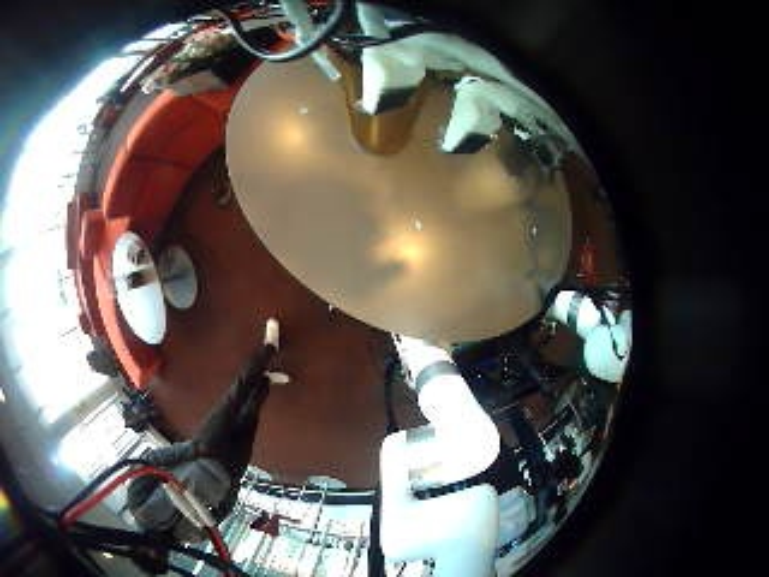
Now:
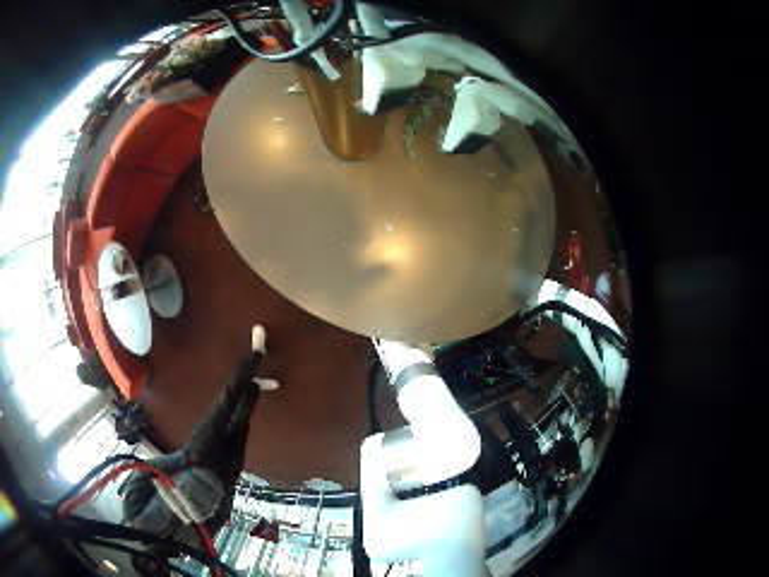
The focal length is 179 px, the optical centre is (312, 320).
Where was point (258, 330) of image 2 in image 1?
[272, 324]
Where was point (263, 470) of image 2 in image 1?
[268, 463]
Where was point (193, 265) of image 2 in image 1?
[209, 258]
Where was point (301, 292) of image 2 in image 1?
[322, 286]
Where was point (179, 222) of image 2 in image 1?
[196, 215]
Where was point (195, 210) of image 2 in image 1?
[212, 203]
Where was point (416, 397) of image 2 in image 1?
[437, 396]
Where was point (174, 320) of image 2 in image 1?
[188, 311]
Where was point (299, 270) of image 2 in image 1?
[321, 264]
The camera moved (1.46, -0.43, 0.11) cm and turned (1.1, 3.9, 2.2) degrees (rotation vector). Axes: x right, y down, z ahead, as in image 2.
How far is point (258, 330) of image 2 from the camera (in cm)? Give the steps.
In image 1: (272, 324)
Lens distortion: small
With the camera's turn undone = (272, 324) rotated by (-1.1, -3.9, -2.2) degrees = (259, 329)
Shift in x = 259 - 258 = 1 px, too small to triangulate
Depth by eye ~ 126.3 cm
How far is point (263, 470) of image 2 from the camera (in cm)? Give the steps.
In image 1: (268, 463)
Lens distortion: too large to triangulate
Depth by eye ~ 236.6 cm
